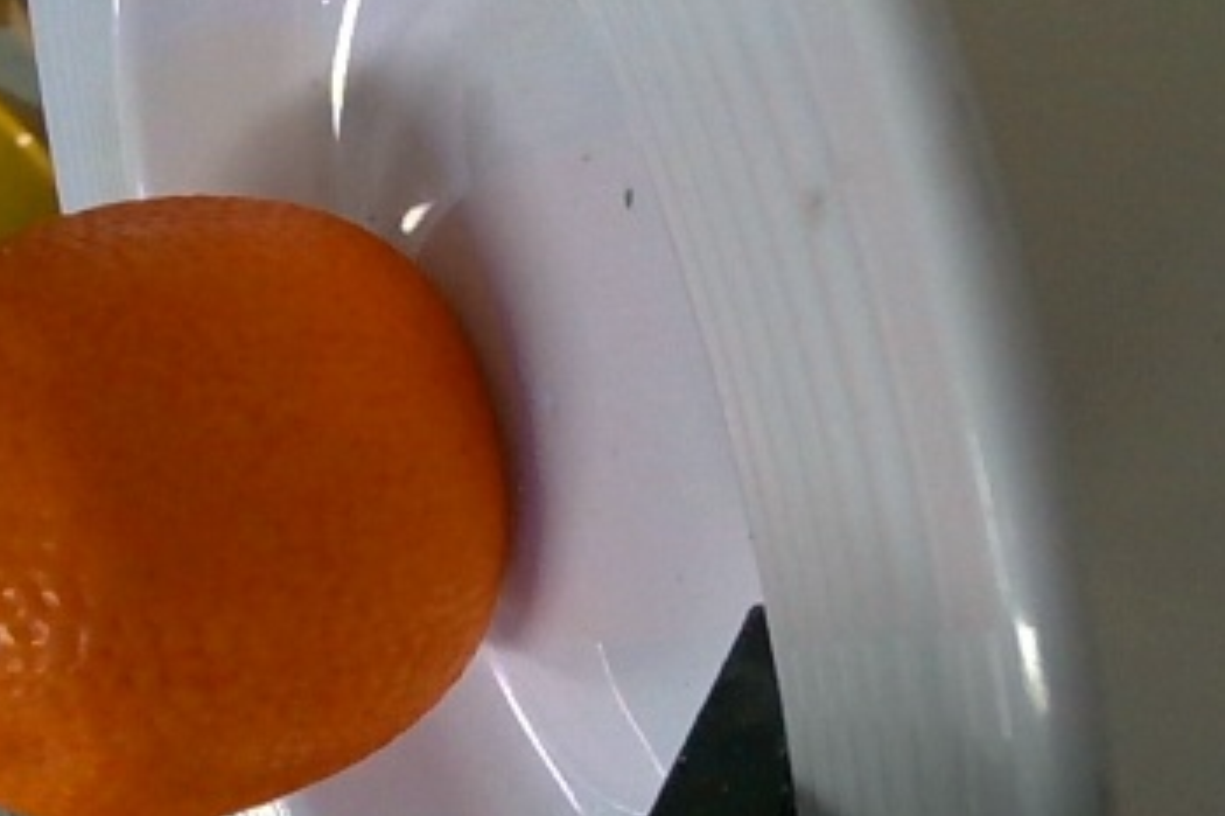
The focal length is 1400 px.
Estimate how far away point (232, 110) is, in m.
0.18
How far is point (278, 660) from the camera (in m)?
0.14
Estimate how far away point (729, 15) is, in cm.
6.1
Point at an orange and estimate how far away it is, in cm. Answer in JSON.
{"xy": [176, 464], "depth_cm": 13.0}
